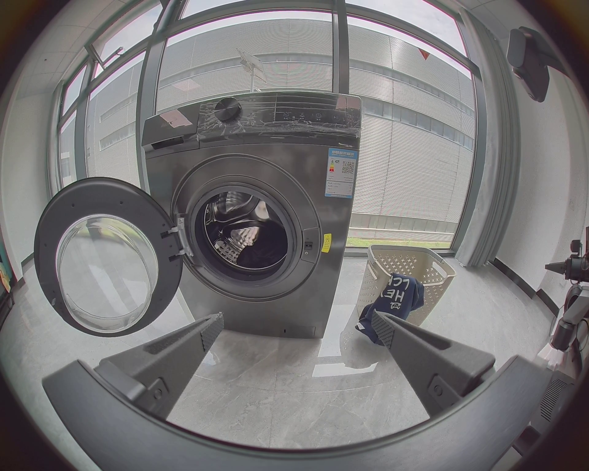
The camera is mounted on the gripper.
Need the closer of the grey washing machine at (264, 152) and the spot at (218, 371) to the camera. grey washing machine at (264, 152)
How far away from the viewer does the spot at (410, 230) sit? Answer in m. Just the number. 1.233
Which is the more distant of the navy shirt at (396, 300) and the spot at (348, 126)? navy shirt at (396, 300)
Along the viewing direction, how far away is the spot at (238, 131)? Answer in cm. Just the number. 29.8
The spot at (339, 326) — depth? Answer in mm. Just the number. 671
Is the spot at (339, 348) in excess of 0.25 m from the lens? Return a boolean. True
